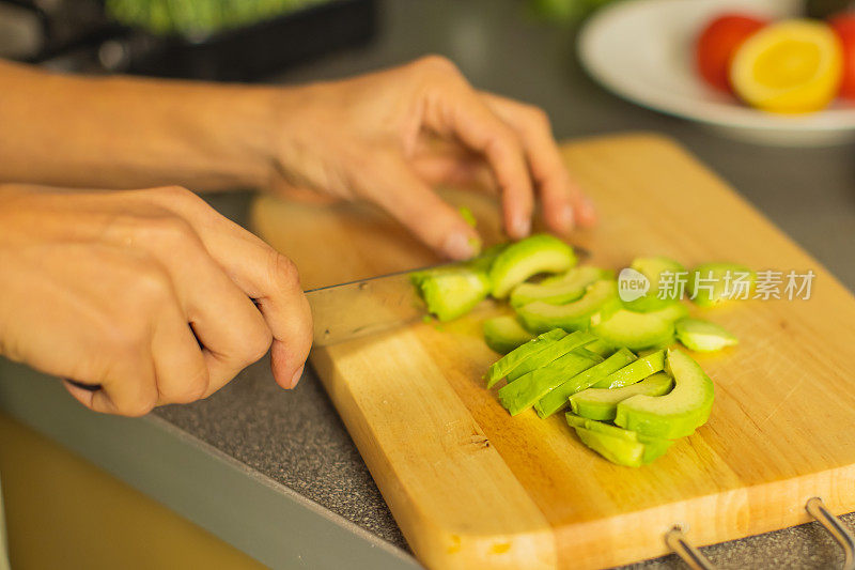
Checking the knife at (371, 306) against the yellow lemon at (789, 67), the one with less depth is the knife.
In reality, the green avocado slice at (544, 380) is 1 cm wide.
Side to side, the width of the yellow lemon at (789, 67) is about 6 cm.
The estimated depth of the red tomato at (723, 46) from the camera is 92 cm.
